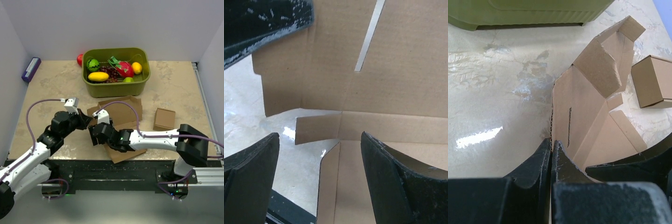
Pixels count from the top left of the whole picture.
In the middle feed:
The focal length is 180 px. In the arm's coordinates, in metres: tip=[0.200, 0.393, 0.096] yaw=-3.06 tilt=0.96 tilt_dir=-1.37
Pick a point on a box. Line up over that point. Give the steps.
Box: at (392, 70)
Where the gripper would land: (320, 136)
Offset right in the picture ≈ 0.053 m
Offset up in the picture ≈ 0.045 m
Picture right, in the arm's axes = (cos(yaw), sin(yaw)) = (cos(-3.06), sin(-3.06)) = (-0.997, -0.082)
Picture up, in the arm's axes = (-sin(yaw), cos(yaw)) = (0.082, -0.997)
Move = offset right × picture right + offset up × picture up = 0.053 × (-0.997, -0.082) + 0.045 × (0.082, -0.997) = (-0.049, -0.049) m
Goal = tip + move = (0.200, 0.393) + (-0.049, -0.049) = (0.151, 0.344) m
Distance to move = √((-0.049)² + (-0.049)²) = 0.069 m
Lined up before moving (within 0.02 m)? 0.069 ≥ 0.02, so no
